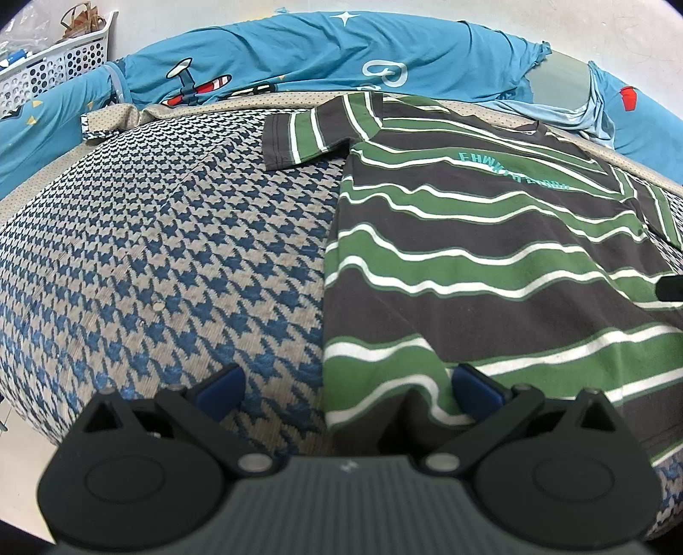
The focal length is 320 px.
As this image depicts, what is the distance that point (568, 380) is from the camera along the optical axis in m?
0.127

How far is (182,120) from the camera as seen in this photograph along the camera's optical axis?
1.454ft

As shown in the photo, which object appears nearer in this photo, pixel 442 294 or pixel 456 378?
pixel 456 378

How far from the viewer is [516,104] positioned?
1.309 feet

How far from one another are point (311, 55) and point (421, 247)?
17.42 inches

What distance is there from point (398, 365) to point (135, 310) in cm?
16.6

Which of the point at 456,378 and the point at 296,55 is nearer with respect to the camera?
the point at 456,378

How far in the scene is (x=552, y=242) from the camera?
19.8cm

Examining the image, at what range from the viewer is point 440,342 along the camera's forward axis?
15.4 centimetres

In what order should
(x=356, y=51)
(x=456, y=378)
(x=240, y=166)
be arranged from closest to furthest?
(x=456, y=378), (x=240, y=166), (x=356, y=51)

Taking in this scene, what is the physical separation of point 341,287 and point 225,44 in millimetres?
575

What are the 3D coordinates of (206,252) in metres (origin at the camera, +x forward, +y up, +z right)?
(0.212, 0.029, -0.102)

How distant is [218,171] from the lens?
30.2 cm

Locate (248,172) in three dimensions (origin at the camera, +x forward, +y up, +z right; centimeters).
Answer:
(29.8, 12.3, -10.3)

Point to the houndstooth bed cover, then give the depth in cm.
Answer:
[162, 239], 22.0 cm

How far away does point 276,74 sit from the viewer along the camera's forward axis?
0.442 m

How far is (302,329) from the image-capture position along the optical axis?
0.549 ft

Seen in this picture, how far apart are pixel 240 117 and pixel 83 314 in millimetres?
379
